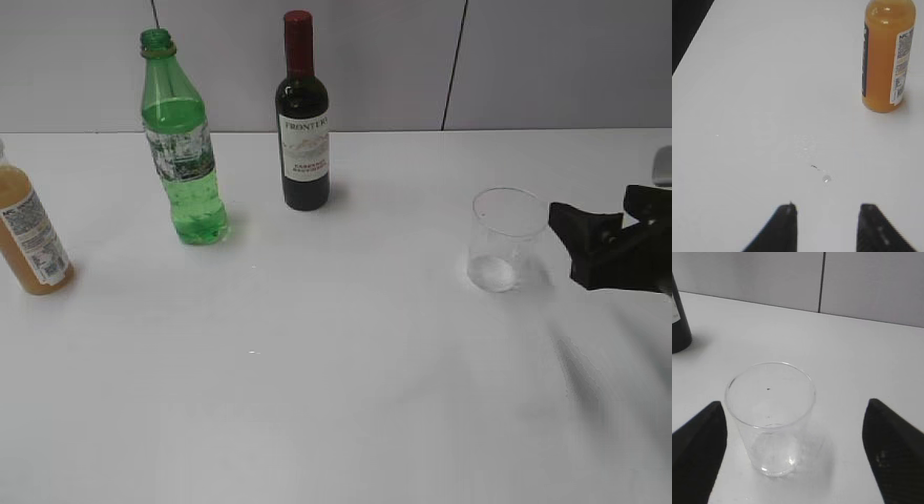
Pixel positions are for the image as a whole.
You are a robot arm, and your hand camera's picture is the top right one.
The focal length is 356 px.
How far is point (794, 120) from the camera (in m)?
0.455
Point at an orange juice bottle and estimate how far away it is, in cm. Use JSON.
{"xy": [886, 53], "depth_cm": 37.2}
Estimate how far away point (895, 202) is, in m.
0.374
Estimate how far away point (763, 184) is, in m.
0.400
